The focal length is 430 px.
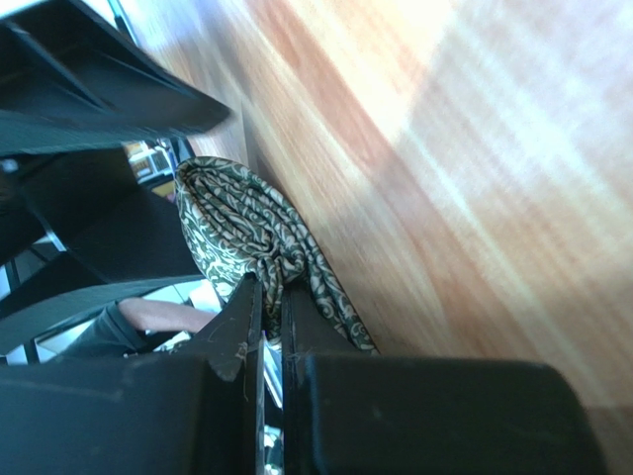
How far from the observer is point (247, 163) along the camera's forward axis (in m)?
0.173

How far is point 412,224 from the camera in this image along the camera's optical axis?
0.072 meters

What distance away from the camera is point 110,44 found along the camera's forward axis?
0.458 ft

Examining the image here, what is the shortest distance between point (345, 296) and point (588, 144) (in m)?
0.089

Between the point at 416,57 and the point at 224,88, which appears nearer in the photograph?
the point at 416,57

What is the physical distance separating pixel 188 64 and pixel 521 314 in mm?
198

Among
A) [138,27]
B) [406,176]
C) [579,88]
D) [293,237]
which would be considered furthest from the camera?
[138,27]

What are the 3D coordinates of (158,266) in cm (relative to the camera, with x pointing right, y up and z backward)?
(-7.0, -1.3, -18.2)

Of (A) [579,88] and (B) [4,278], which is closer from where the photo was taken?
(A) [579,88]

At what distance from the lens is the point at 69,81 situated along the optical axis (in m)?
0.126

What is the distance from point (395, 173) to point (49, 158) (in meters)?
0.164

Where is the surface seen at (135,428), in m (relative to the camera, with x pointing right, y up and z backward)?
(-0.013, -0.014, -0.030)

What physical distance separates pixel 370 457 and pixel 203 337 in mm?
64

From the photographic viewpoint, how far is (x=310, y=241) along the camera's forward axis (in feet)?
0.422

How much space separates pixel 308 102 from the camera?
0.090m

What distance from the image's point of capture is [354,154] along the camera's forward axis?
8.0 cm

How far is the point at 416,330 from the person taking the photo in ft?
0.291
